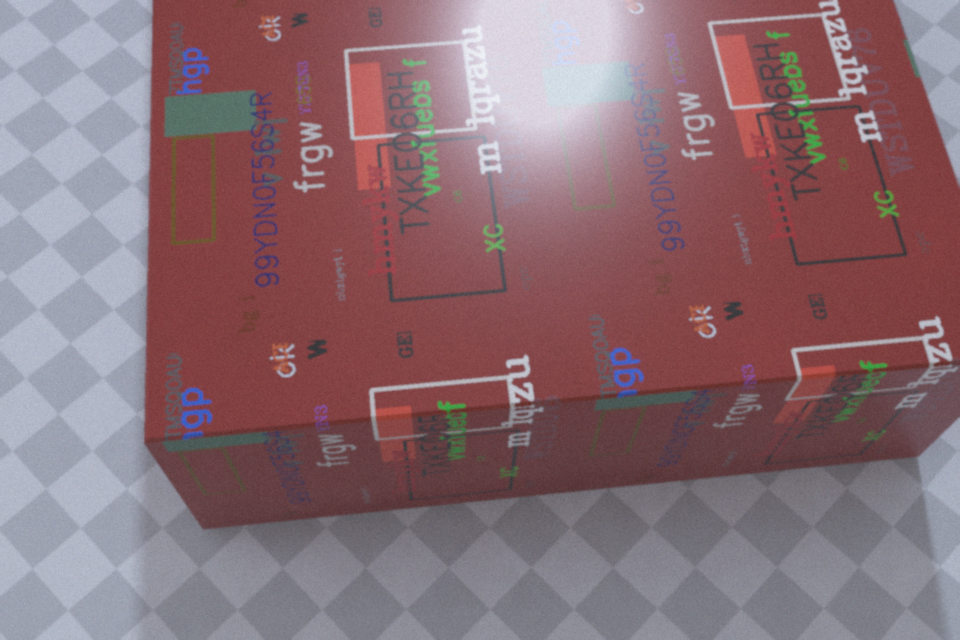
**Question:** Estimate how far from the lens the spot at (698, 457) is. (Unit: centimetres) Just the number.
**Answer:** 30.0

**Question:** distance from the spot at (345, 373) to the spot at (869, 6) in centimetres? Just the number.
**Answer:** 17.1

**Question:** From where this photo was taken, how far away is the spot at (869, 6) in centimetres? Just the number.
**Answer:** 30.8

